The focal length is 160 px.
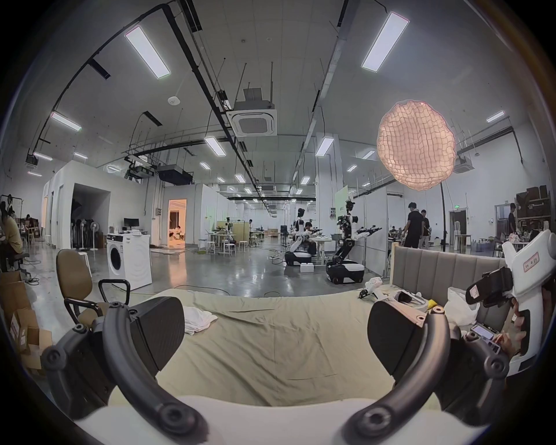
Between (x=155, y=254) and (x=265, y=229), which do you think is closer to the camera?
(x=155, y=254)

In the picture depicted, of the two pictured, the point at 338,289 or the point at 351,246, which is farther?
the point at 351,246

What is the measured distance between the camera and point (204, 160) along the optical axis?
24.280ft

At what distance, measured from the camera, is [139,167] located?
5.188m

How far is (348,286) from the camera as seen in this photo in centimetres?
257.7

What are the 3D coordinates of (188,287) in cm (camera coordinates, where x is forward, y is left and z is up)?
(235.4, 151.3, -107.5)

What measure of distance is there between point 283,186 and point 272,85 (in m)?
5.372

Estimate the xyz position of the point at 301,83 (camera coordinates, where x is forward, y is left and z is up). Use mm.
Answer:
(3700, -672, 4137)

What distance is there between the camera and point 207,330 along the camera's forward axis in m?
0.657

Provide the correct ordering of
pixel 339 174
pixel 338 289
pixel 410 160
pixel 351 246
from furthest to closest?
pixel 339 174 → pixel 351 246 → pixel 338 289 → pixel 410 160

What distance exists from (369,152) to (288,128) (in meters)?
4.279

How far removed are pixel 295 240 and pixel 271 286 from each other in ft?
6.211

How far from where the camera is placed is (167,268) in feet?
11.069

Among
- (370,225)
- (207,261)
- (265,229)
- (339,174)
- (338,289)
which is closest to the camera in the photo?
(338,289)

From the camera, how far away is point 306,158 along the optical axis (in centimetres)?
743.5

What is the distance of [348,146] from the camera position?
6999 mm

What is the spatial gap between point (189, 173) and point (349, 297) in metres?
8.348

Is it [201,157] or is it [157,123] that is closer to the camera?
[157,123]

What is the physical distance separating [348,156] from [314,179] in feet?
7.472

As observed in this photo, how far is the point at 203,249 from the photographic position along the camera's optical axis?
629.1 centimetres

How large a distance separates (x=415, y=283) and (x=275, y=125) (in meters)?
3.714

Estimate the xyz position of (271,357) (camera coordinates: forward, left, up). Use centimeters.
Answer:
(50.5, 2.7, -53.2)

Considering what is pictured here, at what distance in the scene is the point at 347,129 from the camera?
5.858 m
